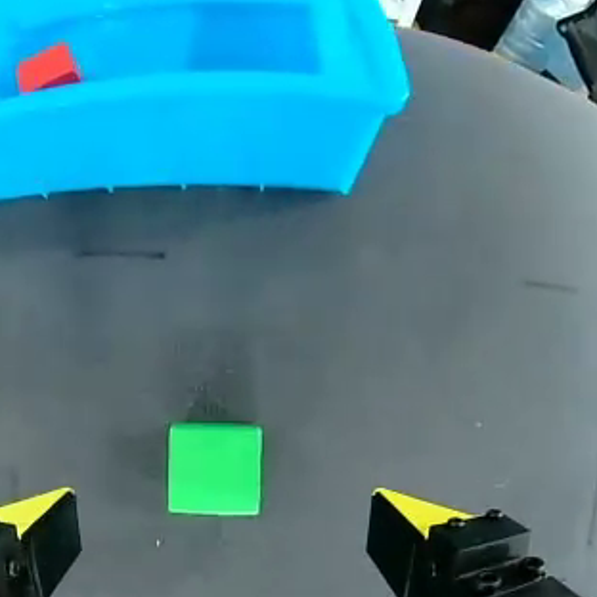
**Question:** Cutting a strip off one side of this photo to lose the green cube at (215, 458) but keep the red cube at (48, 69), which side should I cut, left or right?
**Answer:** Right.

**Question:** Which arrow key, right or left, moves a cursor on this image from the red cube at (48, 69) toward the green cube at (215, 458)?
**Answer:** Right.

